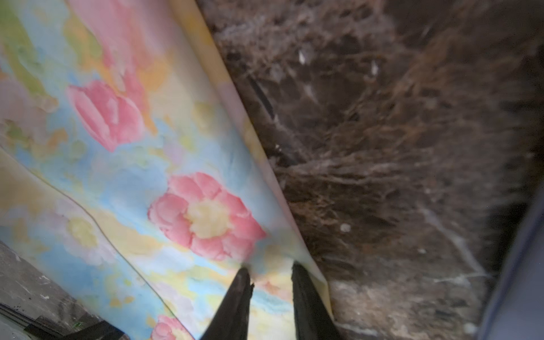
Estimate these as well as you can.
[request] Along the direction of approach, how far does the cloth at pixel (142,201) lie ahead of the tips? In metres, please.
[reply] 0.016 m more.
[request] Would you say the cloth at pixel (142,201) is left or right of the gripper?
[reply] Confirmed: left.
